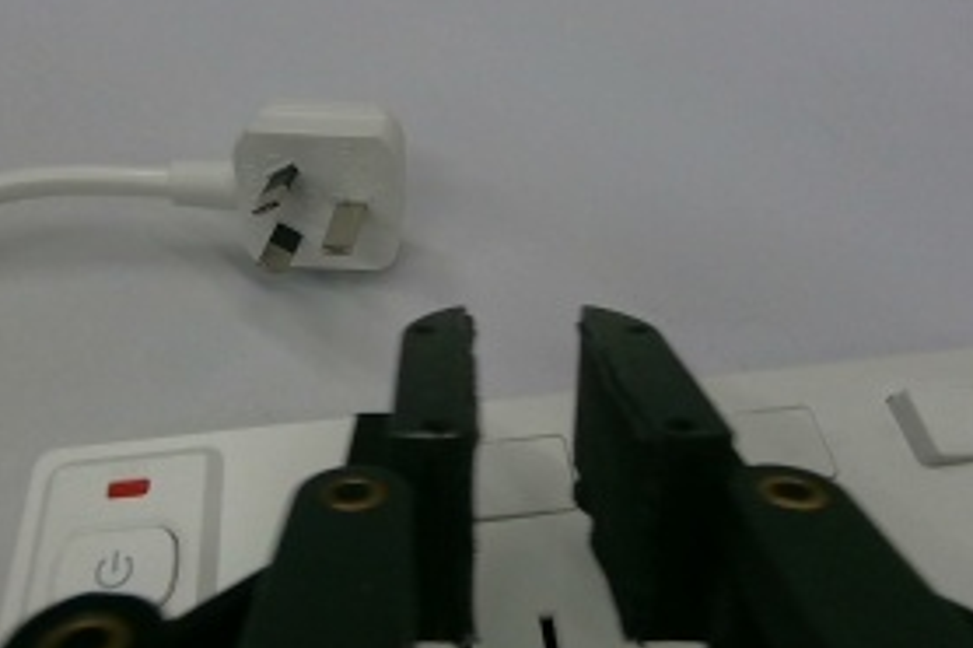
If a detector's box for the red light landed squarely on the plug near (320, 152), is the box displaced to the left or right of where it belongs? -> Right.
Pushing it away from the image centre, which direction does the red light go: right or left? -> Left.
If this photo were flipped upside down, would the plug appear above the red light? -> No.
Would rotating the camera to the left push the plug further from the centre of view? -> No.
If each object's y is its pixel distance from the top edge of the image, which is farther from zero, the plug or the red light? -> The red light.
